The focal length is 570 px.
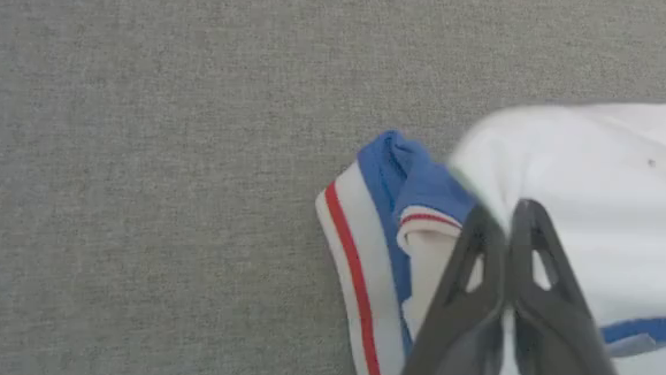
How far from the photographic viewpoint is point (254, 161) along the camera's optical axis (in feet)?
0.778

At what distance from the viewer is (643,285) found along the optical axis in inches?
4.99

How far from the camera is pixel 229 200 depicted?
0.761 feet

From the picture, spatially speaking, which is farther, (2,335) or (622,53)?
(622,53)

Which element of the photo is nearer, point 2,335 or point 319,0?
point 2,335

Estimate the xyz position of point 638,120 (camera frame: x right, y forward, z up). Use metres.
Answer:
(0.083, 0.138, 0.019)

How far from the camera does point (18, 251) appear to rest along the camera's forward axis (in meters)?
0.227

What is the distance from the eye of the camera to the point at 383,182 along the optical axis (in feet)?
0.680

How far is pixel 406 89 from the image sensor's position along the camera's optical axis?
0.818 feet

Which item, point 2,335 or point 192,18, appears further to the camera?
point 192,18

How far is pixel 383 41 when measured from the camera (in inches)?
10.11

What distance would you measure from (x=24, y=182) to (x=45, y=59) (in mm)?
51

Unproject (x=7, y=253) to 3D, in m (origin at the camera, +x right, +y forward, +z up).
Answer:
(-0.110, 0.227, -0.023)

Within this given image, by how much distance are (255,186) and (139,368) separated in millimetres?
75

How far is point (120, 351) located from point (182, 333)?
20 mm

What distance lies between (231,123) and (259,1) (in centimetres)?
6.1

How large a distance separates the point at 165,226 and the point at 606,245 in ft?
0.533

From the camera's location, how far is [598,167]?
0.410 ft

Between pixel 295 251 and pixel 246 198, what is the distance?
2.8 centimetres

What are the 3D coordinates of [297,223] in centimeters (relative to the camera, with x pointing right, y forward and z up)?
(-1.3, 22.9, -1.4)

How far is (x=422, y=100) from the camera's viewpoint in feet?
0.811
